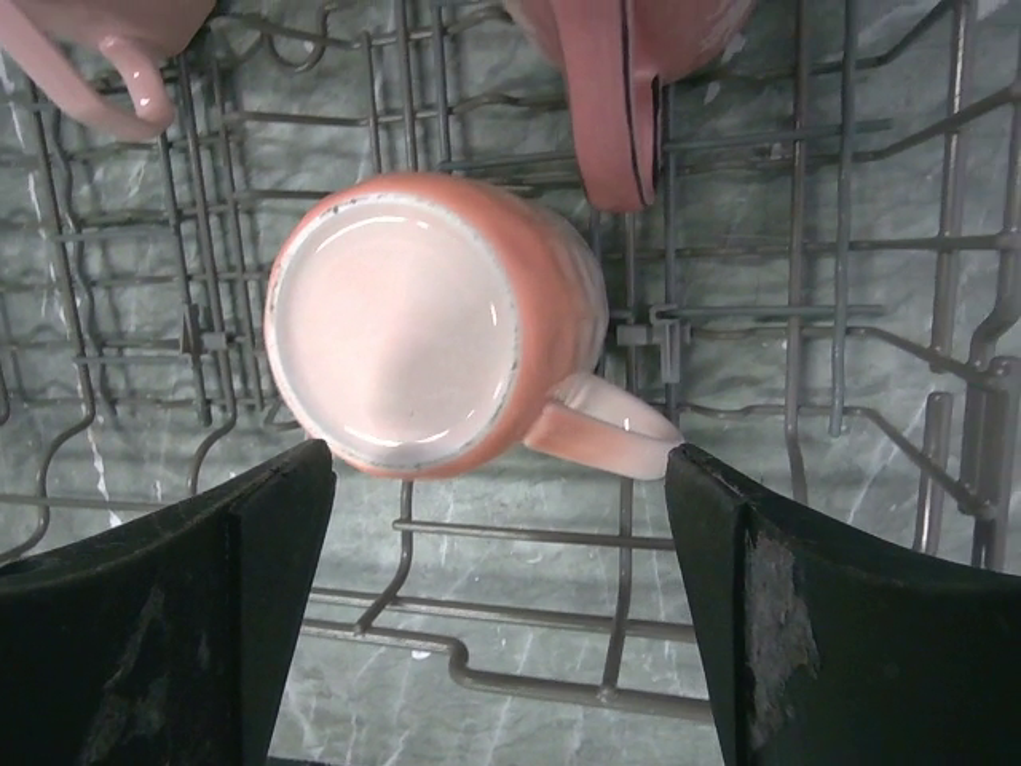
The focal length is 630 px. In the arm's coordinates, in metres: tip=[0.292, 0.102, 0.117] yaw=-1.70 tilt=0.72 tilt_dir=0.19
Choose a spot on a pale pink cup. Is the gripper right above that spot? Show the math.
Pale pink cup: pixel (437, 304)
Going straight down, the gripper lands at: (520, 437)
Offset right in the picture: about -0.021 m
Offset up in the picture: about 0.034 m
Picture right, in the arm's axes = (cos(yaw), sin(yaw)) = (cos(-1.70), sin(-1.70)) = (-0.129, -0.992)
Picture up, in the arm's axes = (-sin(yaw), cos(yaw)) = (0.992, -0.129)
Move = offset right * picture right + offset up * picture up = -0.021 * (-0.129, -0.992) + 0.034 * (0.992, -0.129) = (0.036, 0.016) m
New position = tip + move = (0.292, 0.102) + (0.036, 0.016) = (0.328, 0.118) m
Length of the move = sqrt(0.036^2 + 0.016^2) = 0.039 m
Lined up (within 0.02 m)? 0.039 >= 0.02, so no
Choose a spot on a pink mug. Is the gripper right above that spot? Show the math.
Pink mug: pixel (136, 32)
Going straight down, the gripper lands at: (520, 437)
Offset right in the picture: about -0.168 m
Offset up in the picture: about 0.125 m
Picture right, in the arm's axes = (cos(yaw), sin(yaw)) = (cos(-1.70), sin(-1.70)) = (-0.129, -0.992)
Picture up, in the arm's axes = (-sin(yaw), cos(yaw)) = (0.992, -0.129)
Move = offset right * picture right + offset up * picture up = -0.168 * (-0.129, -0.992) + 0.125 * (0.992, -0.129) = (0.146, 0.151) m
New position = tip + move = (0.292, 0.102) + (0.146, 0.151) = (0.438, 0.253) m
Length of the move = sqrt(0.146^2 + 0.151^2) = 0.210 m
Lined up (within 0.02 m)? 0.210 >= 0.02, so no
